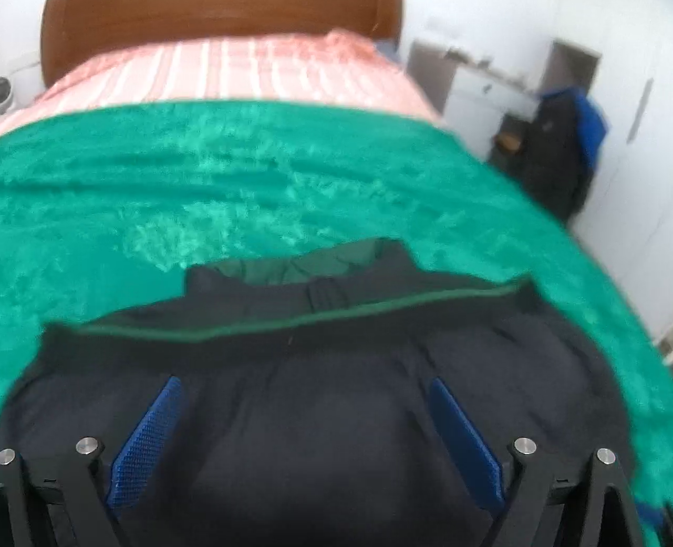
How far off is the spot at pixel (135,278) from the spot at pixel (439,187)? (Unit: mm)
466
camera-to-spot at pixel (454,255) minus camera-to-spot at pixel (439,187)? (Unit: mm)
-142
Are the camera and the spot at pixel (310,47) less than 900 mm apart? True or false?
False.
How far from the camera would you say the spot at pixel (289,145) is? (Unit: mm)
554
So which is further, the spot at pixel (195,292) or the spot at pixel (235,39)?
spot at pixel (235,39)
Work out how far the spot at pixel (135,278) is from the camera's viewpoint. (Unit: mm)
269
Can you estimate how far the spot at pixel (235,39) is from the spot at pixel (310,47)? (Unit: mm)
345
